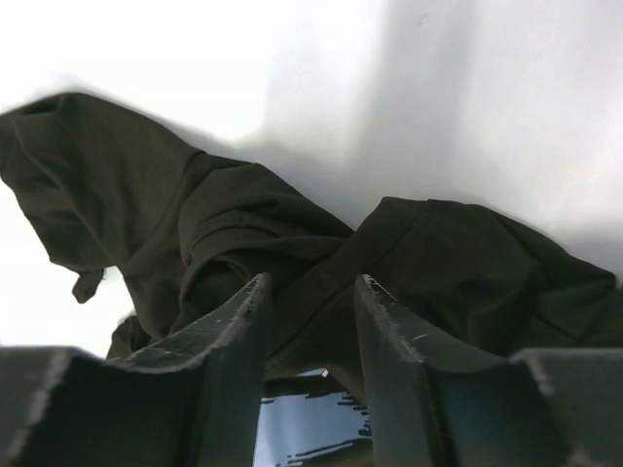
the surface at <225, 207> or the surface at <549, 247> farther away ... the surface at <225, 207>
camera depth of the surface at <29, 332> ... 39.7 cm
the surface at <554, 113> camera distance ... 14.4 cm
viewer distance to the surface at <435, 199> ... 16.9 cm
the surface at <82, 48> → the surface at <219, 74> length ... 10.0 cm
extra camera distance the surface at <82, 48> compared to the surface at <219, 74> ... 3.0 cm
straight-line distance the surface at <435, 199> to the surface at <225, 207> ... 9.8 cm
